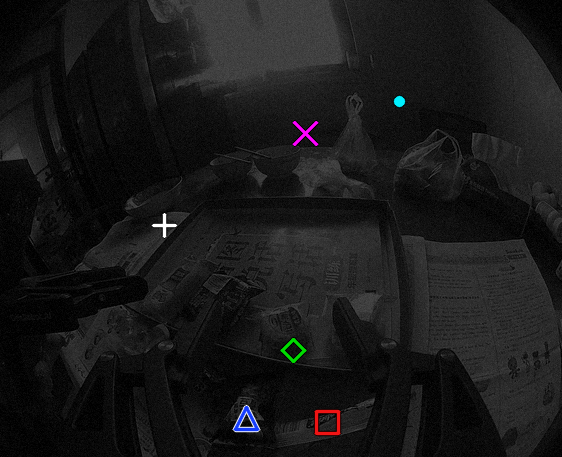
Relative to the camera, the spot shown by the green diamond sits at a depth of 15.8 centimeters.
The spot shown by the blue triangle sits 10.9 centimeters from the camera.
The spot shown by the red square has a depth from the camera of 10.1 centimeters.
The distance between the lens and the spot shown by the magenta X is 114.8 centimeters.
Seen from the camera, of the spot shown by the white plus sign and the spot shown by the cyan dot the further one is the spot shown by the cyan dot.
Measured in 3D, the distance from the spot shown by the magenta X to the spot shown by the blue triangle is 131.2 centimeters.
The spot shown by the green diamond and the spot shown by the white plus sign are 37.8 centimeters apart.
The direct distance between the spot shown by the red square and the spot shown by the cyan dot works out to 136.1 centimeters.
